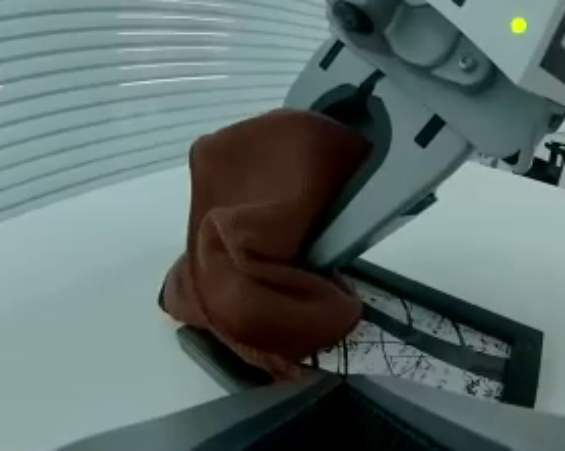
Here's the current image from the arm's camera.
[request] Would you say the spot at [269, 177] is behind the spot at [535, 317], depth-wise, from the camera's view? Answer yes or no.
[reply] no
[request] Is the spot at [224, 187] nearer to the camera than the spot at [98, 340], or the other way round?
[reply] the spot at [224, 187]
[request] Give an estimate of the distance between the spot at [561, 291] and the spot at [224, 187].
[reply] 29.8 centimetres
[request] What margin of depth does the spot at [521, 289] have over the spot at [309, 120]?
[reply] 8.6 centimetres
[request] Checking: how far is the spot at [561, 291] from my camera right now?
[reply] 20.6 centimetres
